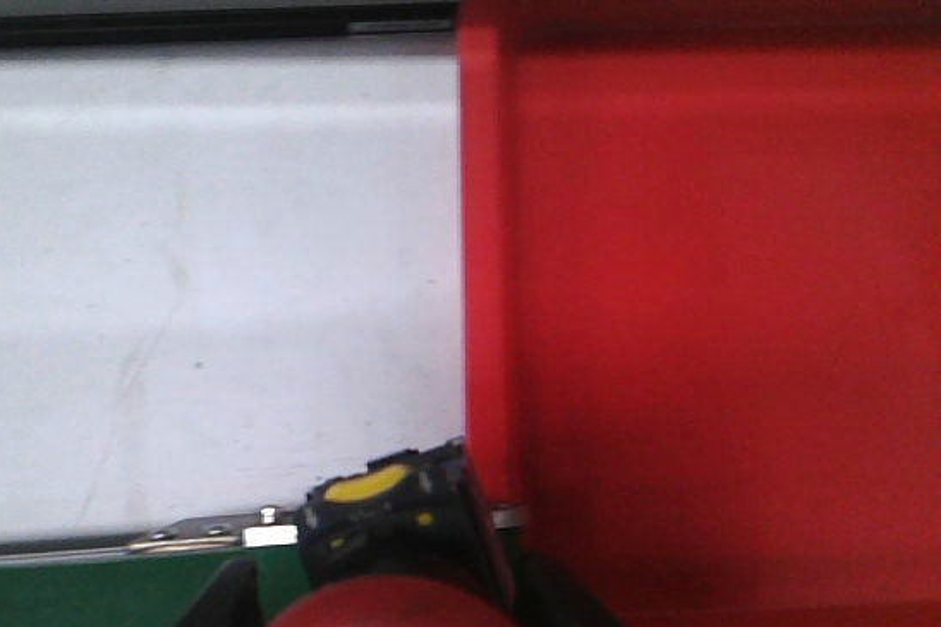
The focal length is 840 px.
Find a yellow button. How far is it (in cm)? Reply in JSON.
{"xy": [363, 488], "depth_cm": 12.0}
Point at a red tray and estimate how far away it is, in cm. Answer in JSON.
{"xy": [703, 181], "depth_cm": 31.1}
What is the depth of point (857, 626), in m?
0.29
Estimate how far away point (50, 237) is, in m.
0.31
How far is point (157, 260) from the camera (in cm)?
30.9
